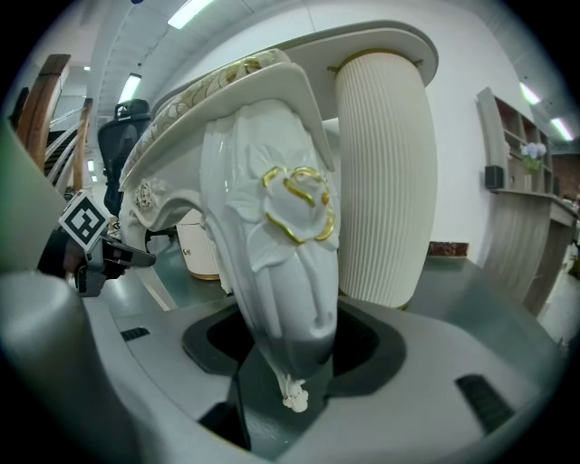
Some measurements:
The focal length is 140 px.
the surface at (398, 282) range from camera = 23 cm
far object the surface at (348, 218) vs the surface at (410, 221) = the surface at (348, 218)
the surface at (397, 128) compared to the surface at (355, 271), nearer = the surface at (397, 128)
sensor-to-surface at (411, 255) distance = 20 cm
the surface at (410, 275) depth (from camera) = 22 cm
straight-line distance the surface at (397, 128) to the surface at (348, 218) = 18 cm
